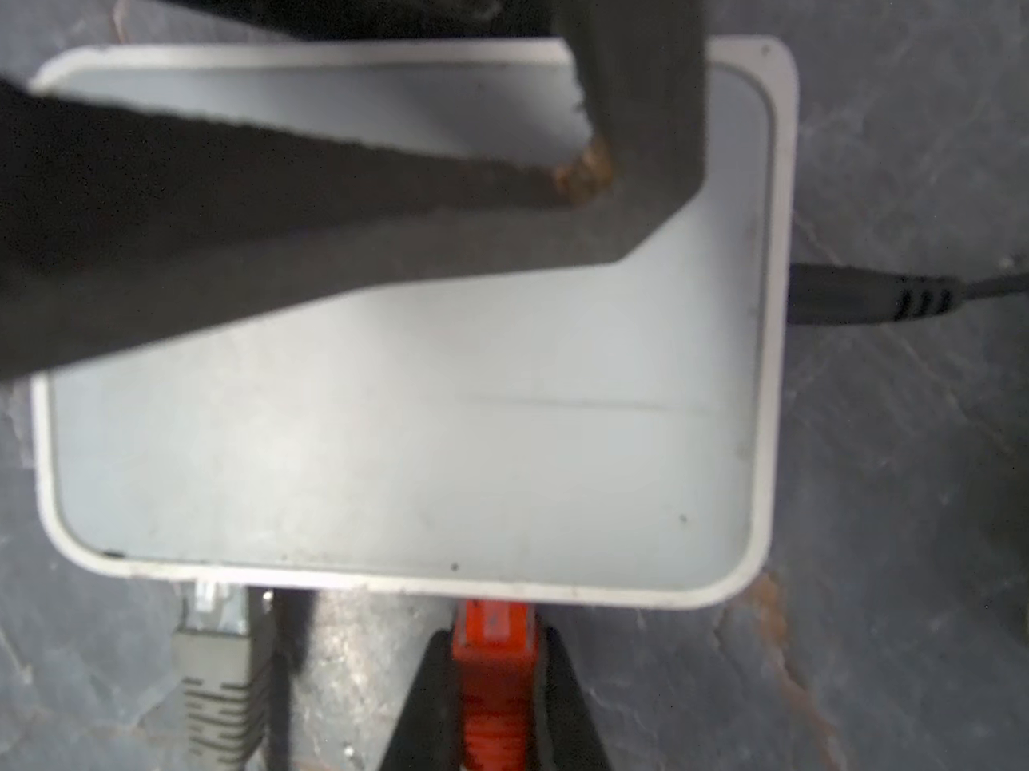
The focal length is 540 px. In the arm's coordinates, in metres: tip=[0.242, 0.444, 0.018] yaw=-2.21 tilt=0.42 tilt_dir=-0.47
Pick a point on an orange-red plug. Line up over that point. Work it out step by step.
Orange-red plug: at (493, 689)
Where the gripper would land: (484, 644)
Gap right in the image ~ 0.003 m
Gap up in the image ~ 0.004 m
Image right, in the arm's axes = (cos(yaw), sin(yaw)) = (cos(-2.21), sin(-2.21)) = (-0.597, -0.803)
Image up, in the arm's axes = (-sin(yaw), cos(yaw)) = (0.803, -0.597)
Move = gap right * image right + gap up * image up = 0.003 * (-0.597, -0.803) + 0.004 * (0.803, -0.597) = (0.001, -0.005) m
Goal = tip + move = (0.242, 0.444) + (0.001, -0.005) = (0.243, 0.439) m
Distance to move = sqrt(0.001**2 + (-0.005)**2) = 0.005 m
Lined up already (within 0.02 m)? 0.005 < 0.02, so yes
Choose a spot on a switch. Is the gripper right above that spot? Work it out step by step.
Switch: at (419, 432)
Where the gripper would land: (484, 644)
Gap right in the image ~ -0.007 m
Gap up in the image ~ 0.041 m
Image right, in the arm's axes = (cos(yaw), sin(yaw)) = (cos(-2.21), sin(-2.21)) = (-0.597, -0.803)
Image up, in the arm's axes = (-sin(yaw), cos(yaw)) = (0.803, -0.597)
Move = gap right * image right + gap up * image up = -0.007 * (-0.597, -0.803) + 0.041 * (0.803, -0.597) = (0.037, -0.019) m
Goal = tip + move = (0.242, 0.444) + (0.037, -0.019) = (0.279, 0.425) m
Distance to move = sqrt(0.037**2 + (-0.019)**2) = 0.042 m
Lined up (within 0.02 m)? 0.042 >= 0.02, so no
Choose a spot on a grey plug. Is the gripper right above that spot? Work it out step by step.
Grey plug: at (211, 672)
Where the gripper would land: (484, 644)
Gap right in the image ~ -0.046 m
Gap up in the image ~ -0.002 m
Image right, in the arm's axes = (cos(yaw), sin(yaw)) = (cos(-2.21), sin(-2.21)) = (-0.597, -0.803)
Image up, in the arm's axes = (-sin(yaw), cos(yaw)) = (0.803, -0.597)
Move = gap right * image right + gap up * image up = -0.046 * (-0.597, -0.803) + (-0.002) * (0.803, -0.597) = (0.026, 0.038) m
Goal = tip + move = (0.242, 0.444) + (0.026, 0.038) = (0.268, 0.482) m
Distance to move = sqrt(0.026**2 + 0.038**2) = 0.046 m
Lined up (within 0.02 m)? 0.046 >= 0.02, so no
